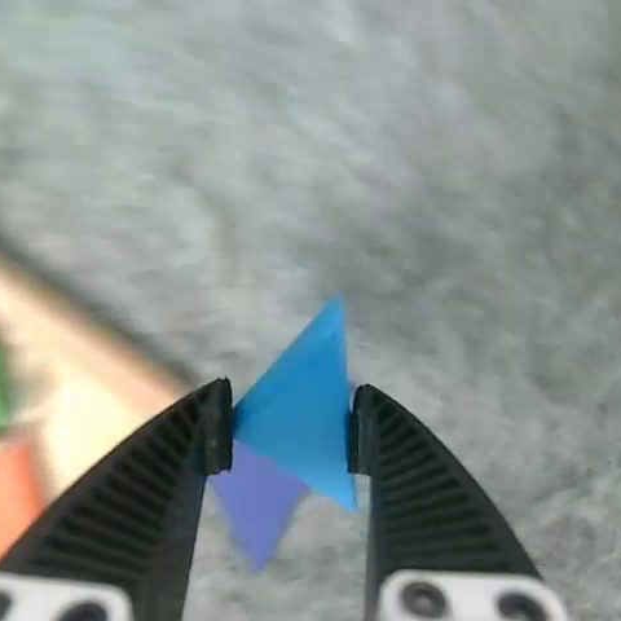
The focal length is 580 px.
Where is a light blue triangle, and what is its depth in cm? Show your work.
Location: (295, 403)
Edge pixels: (235, 410), (349, 403)
Span in the image = sqrt((349 - 235)^2 + (410 - 403)^2) = 114 px
True span ≈ 2.5 cm
Depth = focal length * true span / span in the image = 580 * 2.5 / 114 = 12.7 cm
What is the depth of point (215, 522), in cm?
17.9
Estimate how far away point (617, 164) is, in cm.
14.7
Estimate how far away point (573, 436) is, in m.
0.17
